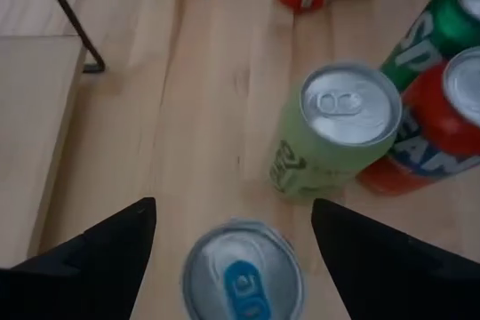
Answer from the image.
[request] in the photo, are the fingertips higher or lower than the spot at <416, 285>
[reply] The fingertips are higher in the photo.
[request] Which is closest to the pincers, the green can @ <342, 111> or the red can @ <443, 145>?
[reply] The fingertips lie closer to one of the green can @ <342, 111> and the red can @ <443, 145>: the green can.
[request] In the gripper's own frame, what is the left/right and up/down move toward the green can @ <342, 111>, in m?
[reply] The alignment correction needed for the green can @ <342, 111> in the end effector's frame is 0.060 m right and 0.029 m up.
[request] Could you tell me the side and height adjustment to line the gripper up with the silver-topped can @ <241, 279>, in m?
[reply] The gripper is lined up with the silver-topped can @ <241, 279> once it moves 0.002 m right and 0.031 m down.
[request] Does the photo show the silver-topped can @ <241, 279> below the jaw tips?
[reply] Yes.
